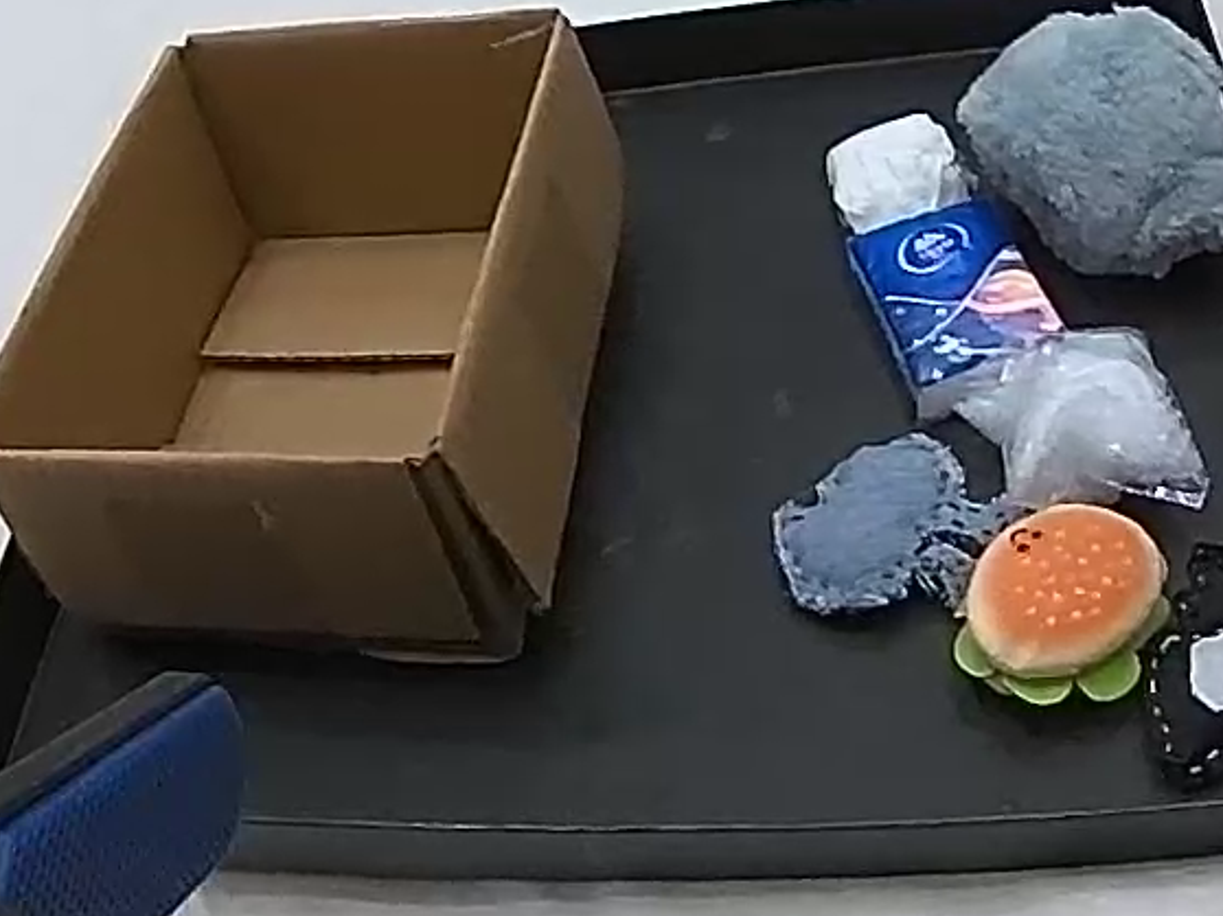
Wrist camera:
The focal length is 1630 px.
Q: In a largest-first ranking, would it be wrong to place the cardboard box at pixel (x=294, y=378) behind the blue tissue pack?
A: yes
Q: Held up at the same distance, which would hide a smaller area of the wall behind it, the cardboard box at pixel (x=294, y=378) or the blue tissue pack?
A: the blue tissue pack
Q: If the blue tissue pack were knocked straight sideways toward the farther of the photo's left and right edges, which edge would it head for, left or right?
A: left
Q: Hit the blue tissue pack sideways toward the nearest side edge of the frame. Which way is that, left or right?
A: right
